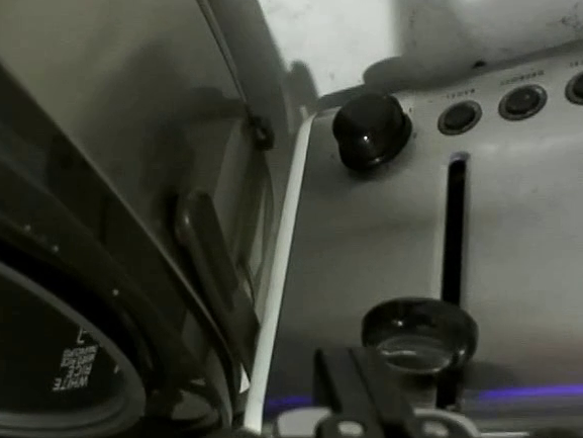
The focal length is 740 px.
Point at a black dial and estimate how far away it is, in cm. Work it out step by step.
Position in the image: (370, 125)
Endpoints: (339, 145), (404, 113)
Size in pixels = sqrt((404 - 339)**2 + (145 - 113)**2) = 72 px
Physical size ~ 2.7 cm
Depth = focal length * physical size / size in pixels = 740 * 2.7 / 72 = 27.8 cm
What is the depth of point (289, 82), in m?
0.34
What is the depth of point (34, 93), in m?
0.18
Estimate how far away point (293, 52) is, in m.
0.33
